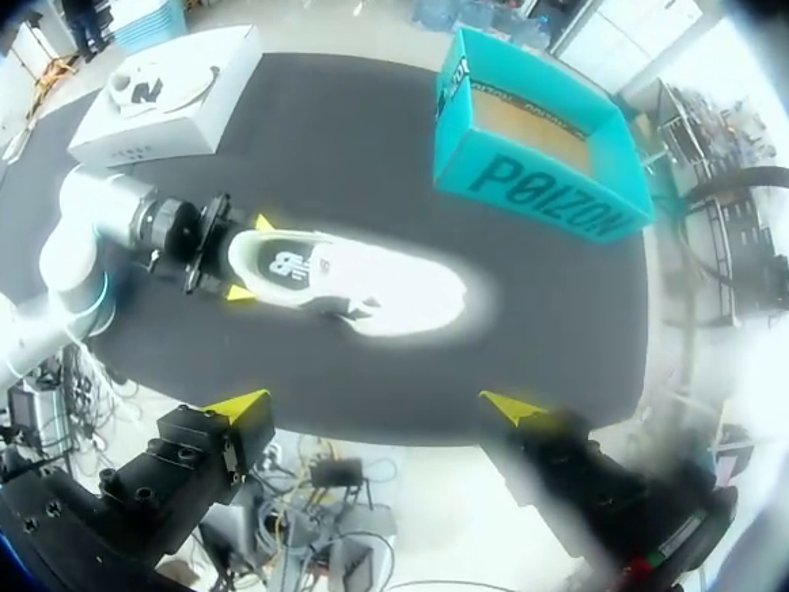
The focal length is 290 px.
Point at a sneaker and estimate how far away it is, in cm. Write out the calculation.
Position in the image: (348, 283)
Edge pixels: (336, 315), (357, 240)
Apparent span = √((357 − 336)² + (315 − 240)²) = 78 px
True span ≈ 8.9 cm
Depth = focal length × true span ÷ apparent span = 290 × 8.9 ÷ 78 = 33.1 cm
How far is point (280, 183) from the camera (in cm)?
39.8
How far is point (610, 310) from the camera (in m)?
0.451
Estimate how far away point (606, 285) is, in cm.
45.6
